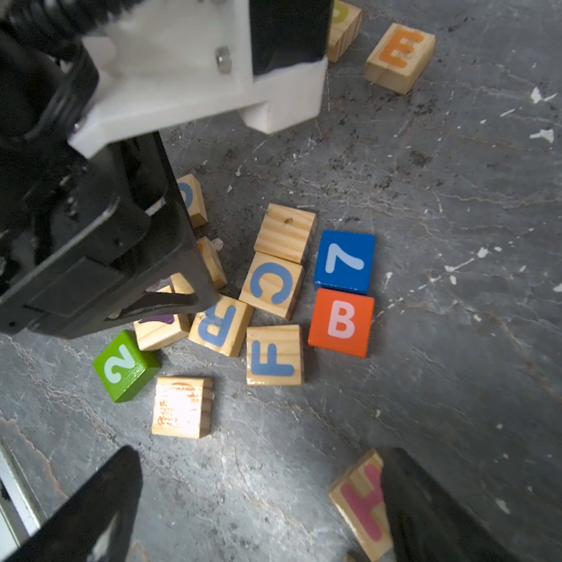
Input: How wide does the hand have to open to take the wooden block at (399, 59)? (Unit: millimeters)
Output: 32 mm.
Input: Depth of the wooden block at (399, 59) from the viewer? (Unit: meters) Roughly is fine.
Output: 0.19 m.
